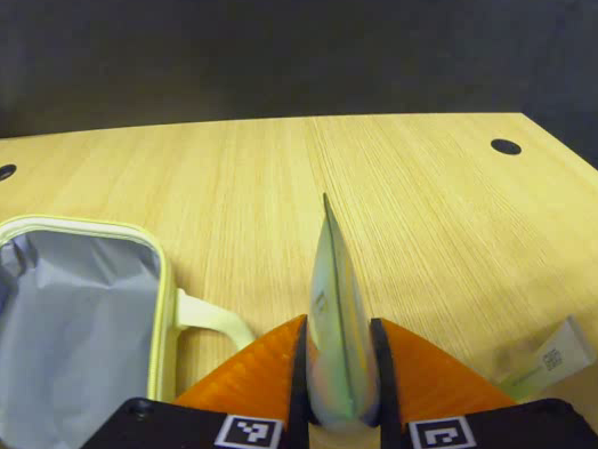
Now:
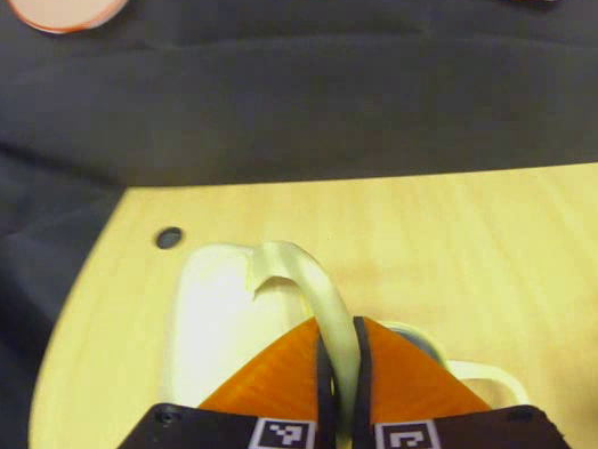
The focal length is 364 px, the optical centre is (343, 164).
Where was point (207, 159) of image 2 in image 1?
[45, 100]
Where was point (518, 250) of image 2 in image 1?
[339, 181]
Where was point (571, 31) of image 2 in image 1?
out of view
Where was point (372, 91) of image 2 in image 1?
[175, 14]
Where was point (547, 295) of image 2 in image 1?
[366, 227]
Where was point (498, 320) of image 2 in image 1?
[288, 251]
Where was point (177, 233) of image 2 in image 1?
[12, 172]
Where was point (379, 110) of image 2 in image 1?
[185, 35]
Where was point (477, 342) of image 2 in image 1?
[253, 274]
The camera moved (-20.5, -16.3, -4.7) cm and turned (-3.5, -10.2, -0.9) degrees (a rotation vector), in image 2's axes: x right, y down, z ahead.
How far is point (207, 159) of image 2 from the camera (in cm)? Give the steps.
In image 1: (45, 100)
Lens distortion: too large to triangulate
Depth ≈ 62.5 cm
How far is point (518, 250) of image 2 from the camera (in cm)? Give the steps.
In image 1: (339, 181)
Lens distortion: too large to triangulate
Depth ≈ 53.4 cm
